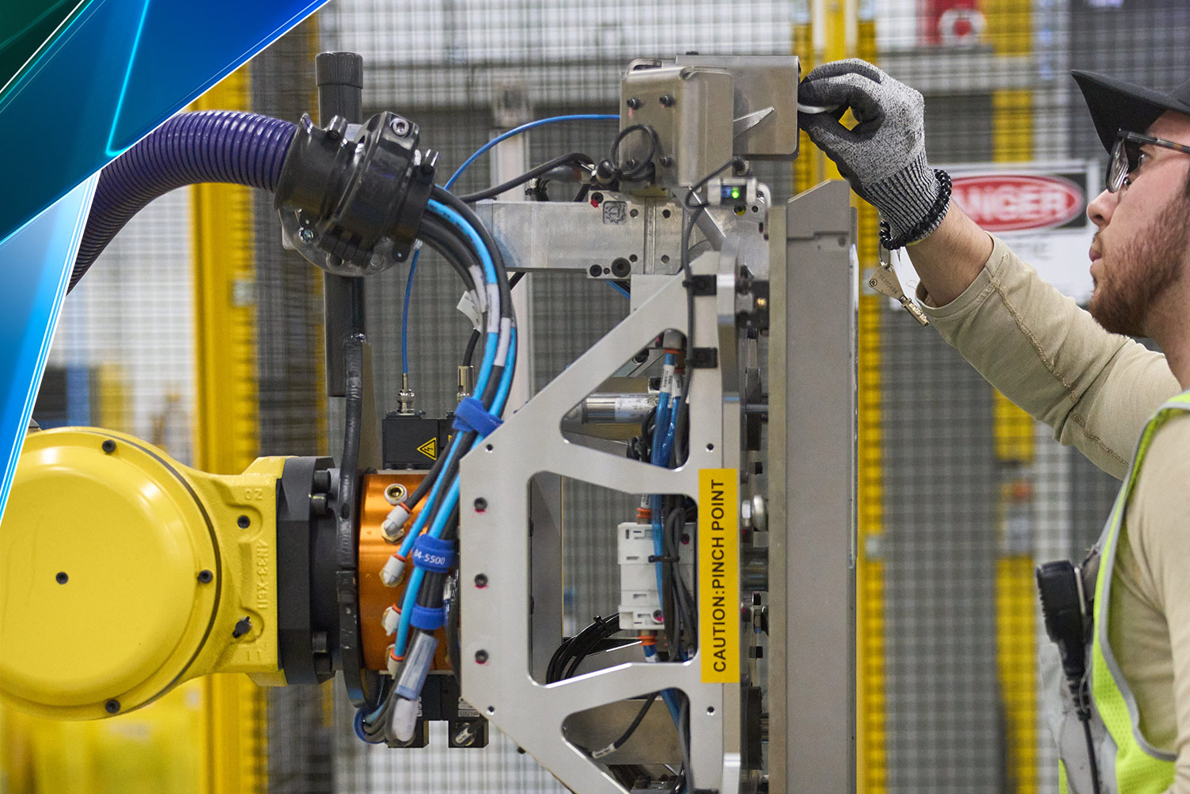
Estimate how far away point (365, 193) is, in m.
2.750
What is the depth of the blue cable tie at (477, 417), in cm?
274.3
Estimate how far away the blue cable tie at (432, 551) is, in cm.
273.9
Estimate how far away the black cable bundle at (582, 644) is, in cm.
286.2
